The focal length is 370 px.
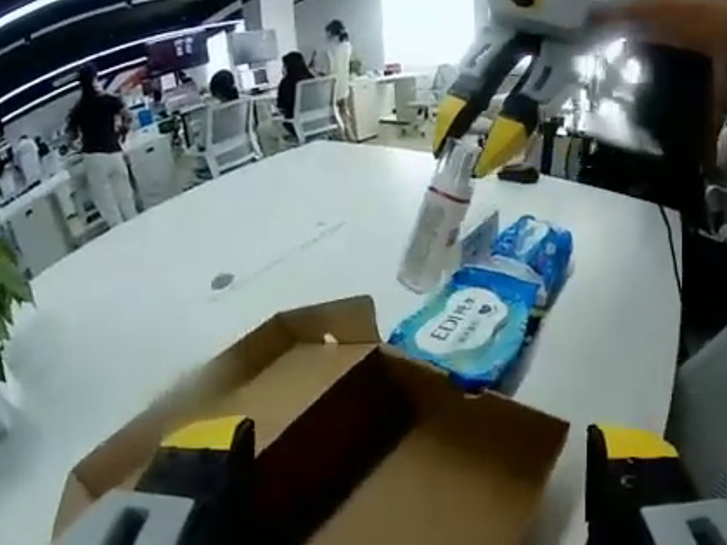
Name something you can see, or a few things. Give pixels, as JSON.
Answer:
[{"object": "clear-capped white bottle", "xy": [437, 222]}]

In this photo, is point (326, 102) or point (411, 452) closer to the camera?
point (411, 452)

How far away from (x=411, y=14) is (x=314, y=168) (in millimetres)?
4462

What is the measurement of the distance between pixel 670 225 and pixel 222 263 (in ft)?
2.769

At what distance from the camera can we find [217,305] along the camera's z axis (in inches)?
19.73

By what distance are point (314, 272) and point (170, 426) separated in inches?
12.15

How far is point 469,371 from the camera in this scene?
303 mm

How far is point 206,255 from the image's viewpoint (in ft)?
2.085

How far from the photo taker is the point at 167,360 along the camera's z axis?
16.30 inches

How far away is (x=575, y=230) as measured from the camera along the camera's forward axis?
1.796 feet

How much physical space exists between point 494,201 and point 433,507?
23.11 inches

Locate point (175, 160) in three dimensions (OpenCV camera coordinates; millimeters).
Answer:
(-1615, -907, 2680)

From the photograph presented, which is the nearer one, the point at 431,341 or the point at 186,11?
the point at 431,341

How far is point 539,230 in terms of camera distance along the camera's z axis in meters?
0.438

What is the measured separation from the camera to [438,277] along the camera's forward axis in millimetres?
280

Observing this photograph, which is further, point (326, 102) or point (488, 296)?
point (326, 102)

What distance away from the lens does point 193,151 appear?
2.467 m

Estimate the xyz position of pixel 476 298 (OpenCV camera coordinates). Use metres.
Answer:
(0.123, 0.029, 0.383)
